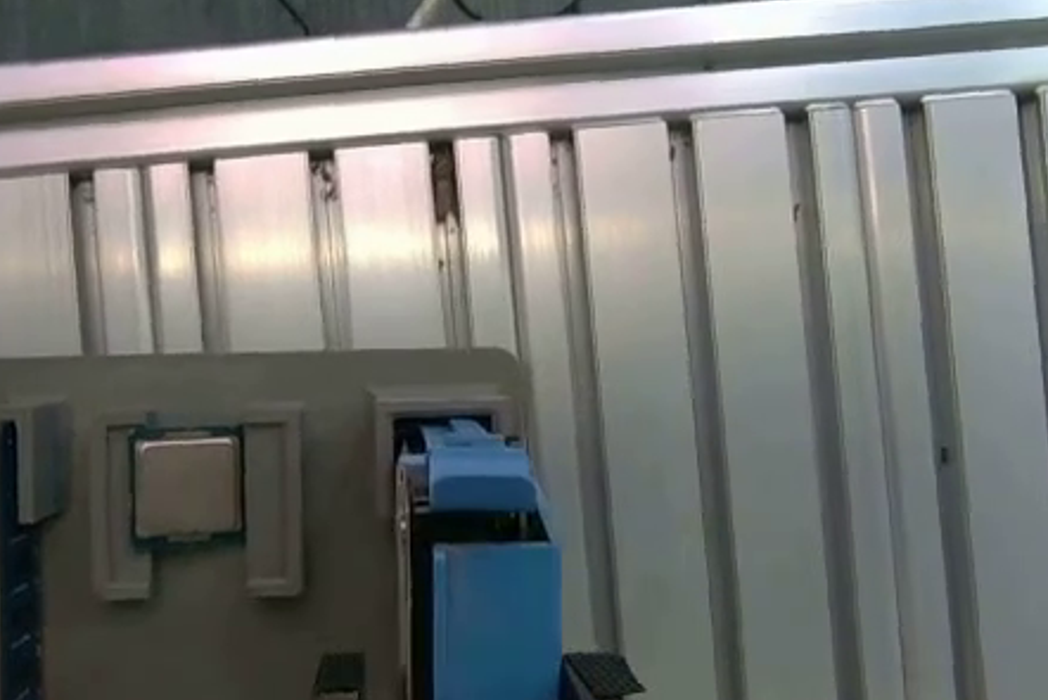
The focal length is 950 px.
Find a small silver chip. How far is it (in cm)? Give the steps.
Position in the image: (186, 478)
Endpoints: (132, 487), (237, 483)
Size in pixels = sqrt((237 - 132)**2 + (487 - 483)**2) = 105 px
Actual size ~ 3.2 cm
Depth = focal length * actual size / size in pixels = 950 * 3.2 / 105 = 29.0 cm
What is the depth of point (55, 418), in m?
0.291
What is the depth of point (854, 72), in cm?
31.4
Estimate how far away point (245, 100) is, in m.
0.315
